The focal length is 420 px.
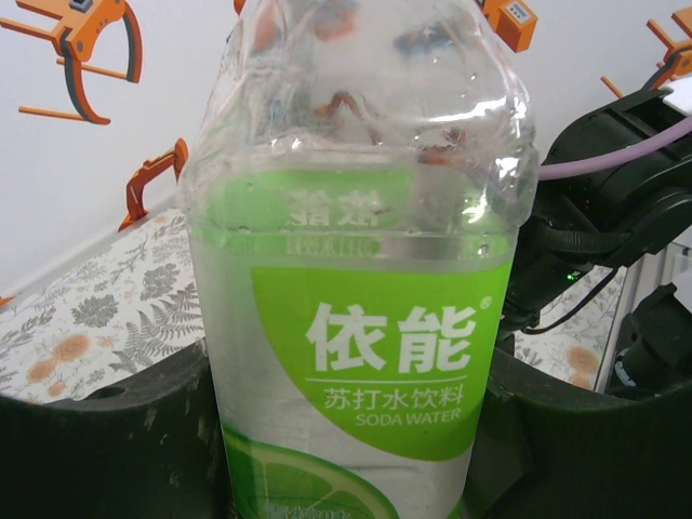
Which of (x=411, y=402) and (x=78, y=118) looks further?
(x=78, y=118)

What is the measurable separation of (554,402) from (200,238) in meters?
0.063

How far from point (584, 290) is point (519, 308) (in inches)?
15.99

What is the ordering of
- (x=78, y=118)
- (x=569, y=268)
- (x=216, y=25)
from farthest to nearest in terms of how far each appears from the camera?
(x=216, y=25) → (x=78, y=118) → (x=569, y=268)

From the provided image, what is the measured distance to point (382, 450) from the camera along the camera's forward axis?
0.075 m

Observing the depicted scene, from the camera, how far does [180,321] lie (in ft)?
1.886

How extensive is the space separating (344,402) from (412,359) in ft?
0.045

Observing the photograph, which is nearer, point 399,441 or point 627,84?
point 399,441

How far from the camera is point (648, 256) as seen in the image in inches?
27.04

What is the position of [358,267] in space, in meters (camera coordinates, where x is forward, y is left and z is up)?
(0.061, -0.002, -0.001)

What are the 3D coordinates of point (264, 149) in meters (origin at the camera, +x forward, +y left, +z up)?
(0.063, 0.012, 0.017)

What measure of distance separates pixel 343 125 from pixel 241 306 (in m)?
0.032

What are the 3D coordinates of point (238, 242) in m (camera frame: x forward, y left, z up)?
(0.062, 0.015, 0.003)

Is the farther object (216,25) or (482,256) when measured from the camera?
(216,25)

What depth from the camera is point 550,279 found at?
10.83 inches

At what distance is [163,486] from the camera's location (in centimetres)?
6.5

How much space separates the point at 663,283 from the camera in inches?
25.38

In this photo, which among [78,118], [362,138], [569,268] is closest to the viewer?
[362,138]

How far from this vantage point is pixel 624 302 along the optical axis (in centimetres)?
61.8

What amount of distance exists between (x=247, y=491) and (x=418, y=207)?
0.066 metres

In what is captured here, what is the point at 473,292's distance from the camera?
0.065 m

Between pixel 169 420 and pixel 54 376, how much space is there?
563 millimetres

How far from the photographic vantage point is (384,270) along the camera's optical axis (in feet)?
0.202
